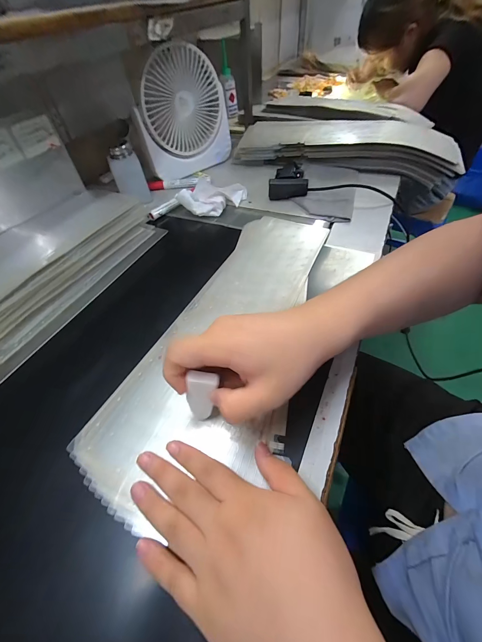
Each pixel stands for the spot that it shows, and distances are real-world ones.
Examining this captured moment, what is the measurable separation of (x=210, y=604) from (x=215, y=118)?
71.9 centimetres

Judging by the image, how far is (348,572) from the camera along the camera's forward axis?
156mm

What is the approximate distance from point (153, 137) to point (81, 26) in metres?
0.24

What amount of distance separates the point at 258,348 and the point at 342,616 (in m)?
0.15

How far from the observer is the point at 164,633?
0.20 metres

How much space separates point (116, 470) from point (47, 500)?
137 mm

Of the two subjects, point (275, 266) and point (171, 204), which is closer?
point (275, 266)

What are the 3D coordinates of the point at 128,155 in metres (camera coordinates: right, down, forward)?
(-0.200, -0.294, 0.481)

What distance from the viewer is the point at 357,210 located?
0.47m

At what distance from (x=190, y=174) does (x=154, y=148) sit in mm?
92

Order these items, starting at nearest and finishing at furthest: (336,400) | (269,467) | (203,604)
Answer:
(203,604) < (269,467) < (336,400)

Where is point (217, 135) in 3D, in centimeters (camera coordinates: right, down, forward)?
(-5.1, -40.7, 59.5)

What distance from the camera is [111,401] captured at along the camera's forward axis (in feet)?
0.89

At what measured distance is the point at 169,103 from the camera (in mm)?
501

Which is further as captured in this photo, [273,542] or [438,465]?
[438,465]

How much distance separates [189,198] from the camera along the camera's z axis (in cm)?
47.0

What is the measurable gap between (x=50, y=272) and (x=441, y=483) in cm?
55.8

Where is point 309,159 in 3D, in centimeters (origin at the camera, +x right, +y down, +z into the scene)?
(14.1, -33.4, 56.1)

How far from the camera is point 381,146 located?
0.51 m

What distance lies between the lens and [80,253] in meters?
0.36

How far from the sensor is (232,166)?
0.63m

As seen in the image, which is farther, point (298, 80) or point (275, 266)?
point (298, 80)

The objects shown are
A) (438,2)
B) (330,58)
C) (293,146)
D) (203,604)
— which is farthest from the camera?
(330,58)
